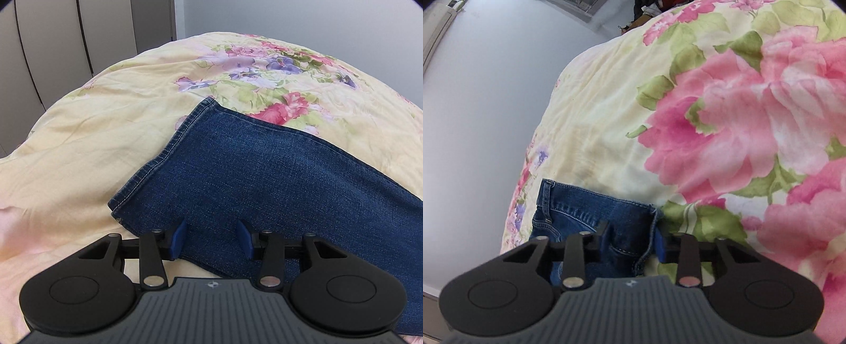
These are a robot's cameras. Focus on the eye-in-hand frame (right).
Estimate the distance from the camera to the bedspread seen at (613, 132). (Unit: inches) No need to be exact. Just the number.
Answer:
9
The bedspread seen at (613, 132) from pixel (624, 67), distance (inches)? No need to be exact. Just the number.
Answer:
4
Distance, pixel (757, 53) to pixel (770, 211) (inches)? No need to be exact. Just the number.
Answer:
5
